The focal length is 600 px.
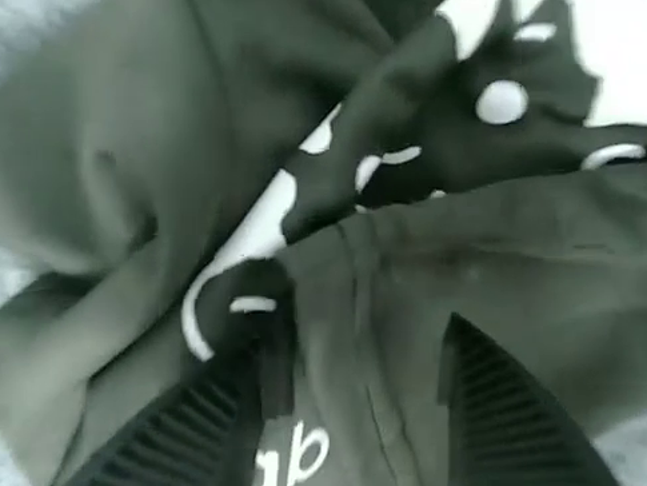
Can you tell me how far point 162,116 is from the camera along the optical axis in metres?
0.123

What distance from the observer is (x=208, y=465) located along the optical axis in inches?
3.60

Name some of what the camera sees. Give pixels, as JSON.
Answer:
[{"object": "shirt", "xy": [542, 261]}]

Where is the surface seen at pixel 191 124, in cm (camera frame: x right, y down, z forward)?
(-2.7, -2.4, 12.4)

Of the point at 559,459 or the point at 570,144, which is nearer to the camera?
the point at 559,459

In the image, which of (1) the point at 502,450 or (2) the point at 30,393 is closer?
(1) the point at 502,450

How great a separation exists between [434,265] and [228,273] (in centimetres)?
4.5

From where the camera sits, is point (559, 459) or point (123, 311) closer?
point (559, 459)

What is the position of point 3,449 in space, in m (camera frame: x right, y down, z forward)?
(-0.091, 0.059, 0.173)

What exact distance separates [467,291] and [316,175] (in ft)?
0.140

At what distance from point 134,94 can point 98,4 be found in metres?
0.023

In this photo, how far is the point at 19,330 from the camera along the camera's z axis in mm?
135

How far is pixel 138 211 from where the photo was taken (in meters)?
0.130

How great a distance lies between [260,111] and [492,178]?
0.050m

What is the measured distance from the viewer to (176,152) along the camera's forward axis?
0.125 m

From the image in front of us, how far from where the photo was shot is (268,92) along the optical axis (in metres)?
0.125

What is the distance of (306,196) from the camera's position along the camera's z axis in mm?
122

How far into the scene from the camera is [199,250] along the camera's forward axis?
13.1 cm
